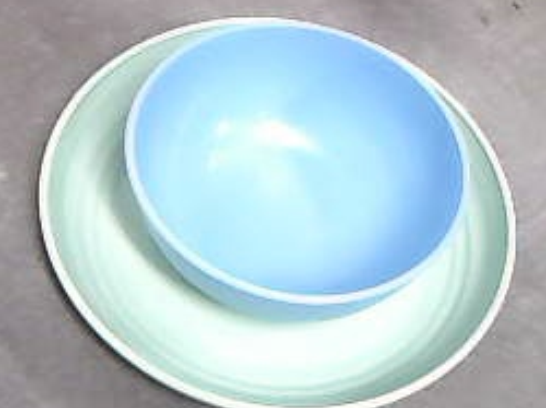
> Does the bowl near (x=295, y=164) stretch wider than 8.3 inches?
No
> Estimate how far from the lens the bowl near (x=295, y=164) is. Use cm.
Around 44.7 centimetres
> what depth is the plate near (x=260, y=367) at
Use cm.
Around 39.0 centimetres
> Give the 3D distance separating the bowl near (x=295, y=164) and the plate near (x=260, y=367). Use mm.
Around 102 millimetres
